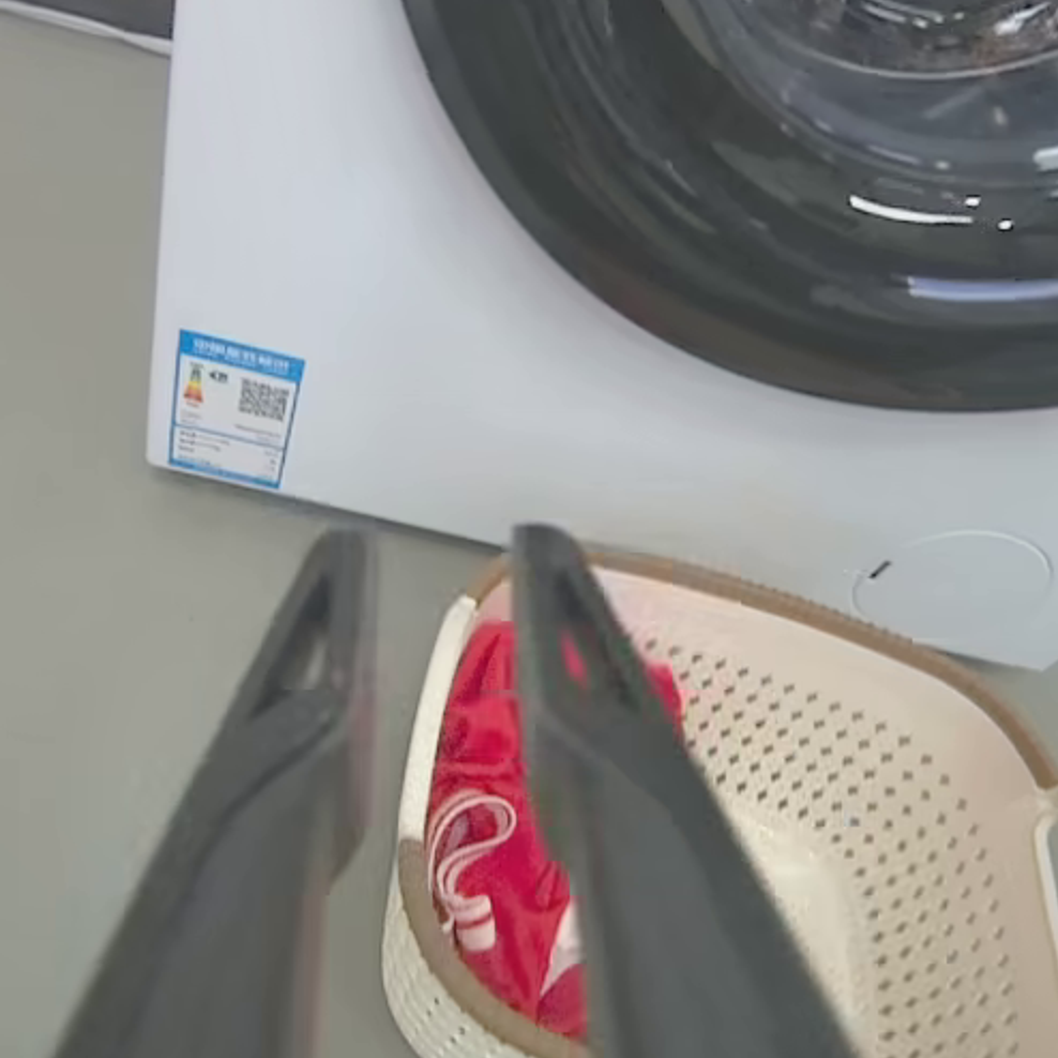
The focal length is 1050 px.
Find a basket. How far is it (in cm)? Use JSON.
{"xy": [881, 778], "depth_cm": 52.9}
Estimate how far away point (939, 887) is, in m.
0.50
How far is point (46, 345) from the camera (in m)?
0.67
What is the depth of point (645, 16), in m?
0.40
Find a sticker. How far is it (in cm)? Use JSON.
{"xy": [234, 382], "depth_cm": 55.1}
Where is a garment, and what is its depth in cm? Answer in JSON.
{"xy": [500, 889], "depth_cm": 40.9}
